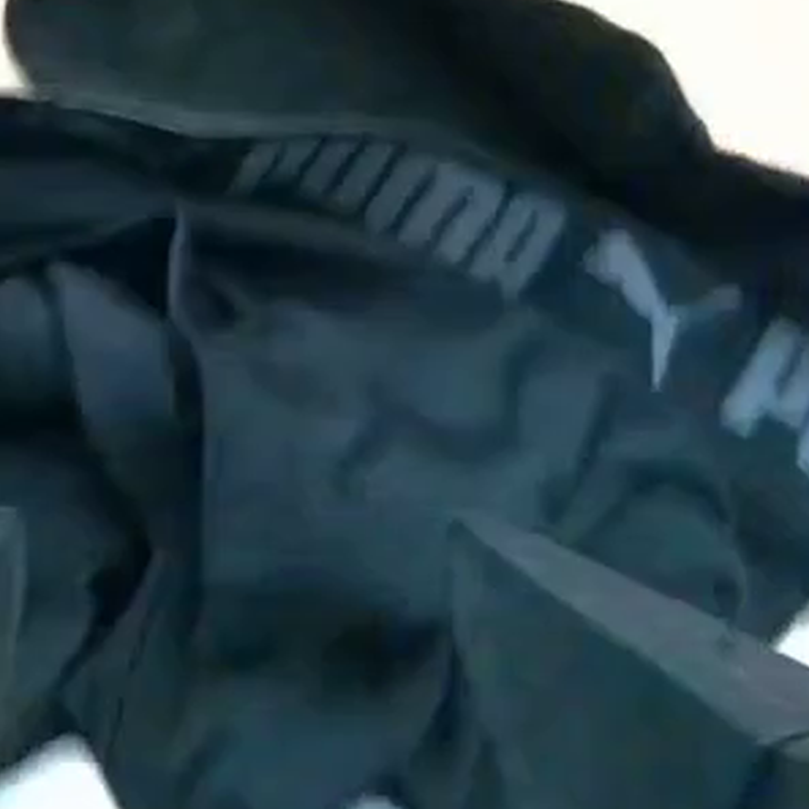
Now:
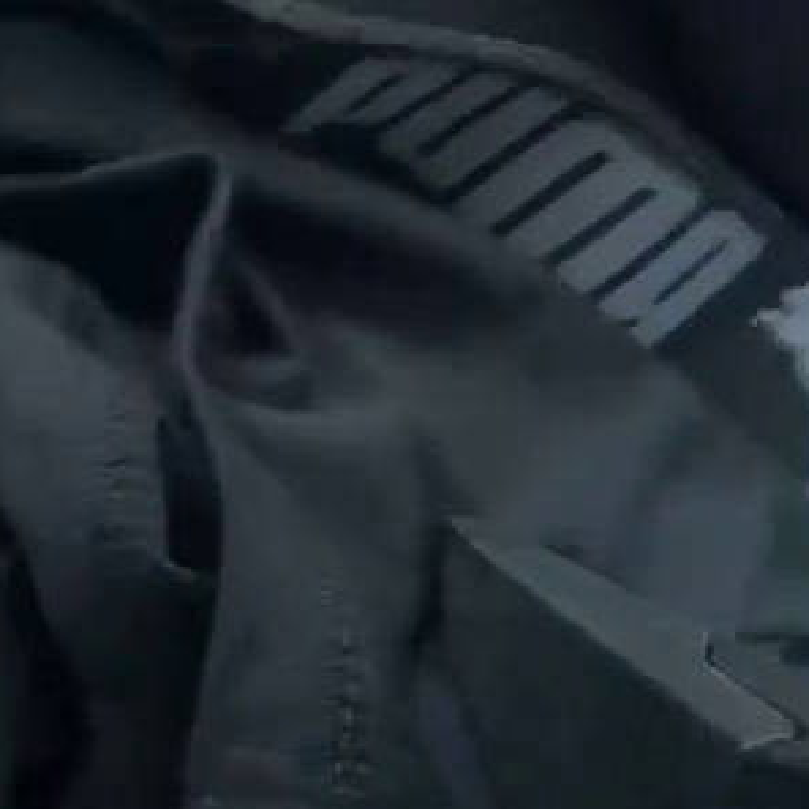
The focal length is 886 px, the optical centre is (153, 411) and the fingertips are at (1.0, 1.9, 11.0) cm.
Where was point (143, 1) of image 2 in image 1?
[126, 136]
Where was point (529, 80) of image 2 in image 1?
[364, 137]
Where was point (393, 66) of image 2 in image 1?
[275, 145]
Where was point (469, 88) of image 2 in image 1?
[332, 148]
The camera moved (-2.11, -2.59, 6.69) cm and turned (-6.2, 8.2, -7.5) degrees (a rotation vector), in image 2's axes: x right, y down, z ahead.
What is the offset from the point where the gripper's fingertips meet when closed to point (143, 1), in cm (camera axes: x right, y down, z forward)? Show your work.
In image 1: (126, 136)
Lens distortion: small
Corrected for the turn = (126, 136) rotated by (6.2, -8.2, 7.5) degrees = (39, 13)
Disparity in x = 39 - 143 = -104 px
Pixels from centre = 39 - 153 = -114 px
Depth = (focal length × move right - pixels from centre × move ahead) / disparity = (886 × (-2.11) - (-114) × 6.69) / (-104) = (-1869.46 - (-762.66)) / (-104) = -1106.8 / (-104) = 10.6 cm
Right of the camera = (x - centre x) × depth / focal length = (143 - 153) × 10.6 / 886 = -0.1 cm
Down from the camera = (y - centre y) × depth / focal length = (1 - 411) × 10.6 / 886 = -4.9 cm
From the fingertips = (right, down, depth) - fingertips = (-0.1, -4.9, 10.6) - (1.0, 1.9, 11.0) = (-1.1, -6.8, -0.4) cm
Would the fingertips close on that exact spot? no
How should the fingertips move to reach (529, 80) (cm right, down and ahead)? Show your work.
In image 1: (364, 137)
Lens distortion: small
Corrected for the turn = (364, 137) rotated by (6.2, -8.2, 7.5) degrees = (280, 60)
Disparity in x = 280 - 529 = -249 px
Pixels from centre = 280 - 153 = 127 px
Depth = (focal length × move right - pixels from centre × move ahead) / disparity = (886 × (-2.11) - 127 × 6.69) / (-249) = (-1869.46 - 849.63) / (-249) = -2719.09 / (-249) = 10.9 cm
Right of the camera = (x - centre x) × depth / focal length = (529 - 153) × 10.9 / 886 = 4.6 cm
Down from the camera = (y - centre y) × depth / focal length = (80 - 411) × 10.9 / 886 = -4.1 cm
From the fingertips = (right, down, depth) - fingertips = (4.6, -4.1, 10.9) - (1.0, 1.9, 11.0) = (3.6, -6.0, -0.1) cm
Would the fingertips close on that exact spot? no
